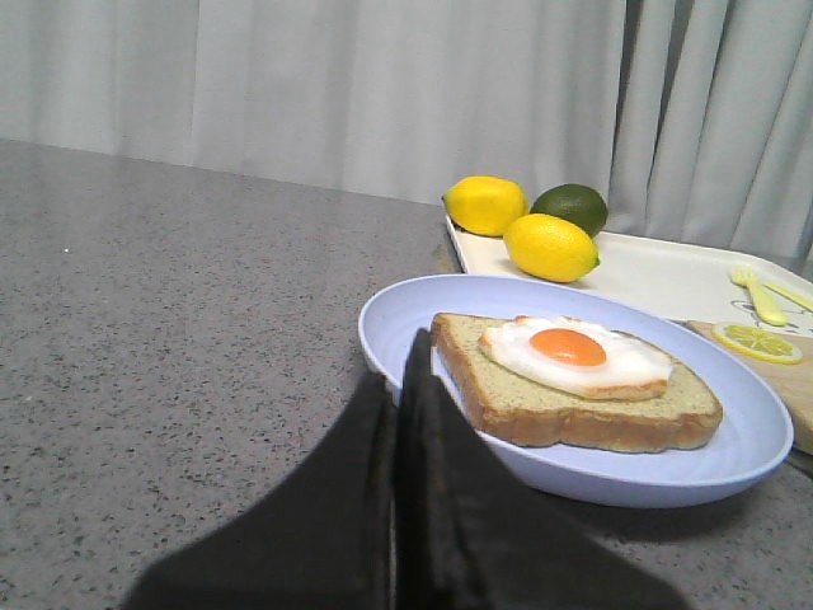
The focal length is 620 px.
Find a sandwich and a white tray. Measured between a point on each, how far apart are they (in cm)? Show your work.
Sandwich: pixel (579, 381), depth ≈ 30.8 cm
White tray: pixel (648, 259), depth ≈ 67.8 cm
Gap in the image plane ≈ 19.0 cm
Depth gap = 67.8 − 30.8 = 37.0 cm
Distance = √(gap in the image plane² + depth gap²) = √(19.0² + 37.0²) = 41.6 cm
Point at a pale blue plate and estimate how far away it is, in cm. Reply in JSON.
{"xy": [408, 318], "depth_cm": 38.6}
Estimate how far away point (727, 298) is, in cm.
59.1
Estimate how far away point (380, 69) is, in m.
0.738
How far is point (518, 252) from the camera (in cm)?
54.4
